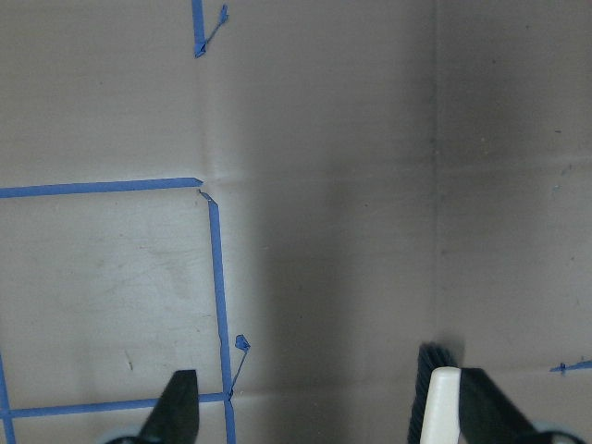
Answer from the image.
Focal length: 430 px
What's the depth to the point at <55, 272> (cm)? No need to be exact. 45 centimetres
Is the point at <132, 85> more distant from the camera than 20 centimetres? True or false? True
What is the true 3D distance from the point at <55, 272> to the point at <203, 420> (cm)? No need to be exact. 23 centimetres
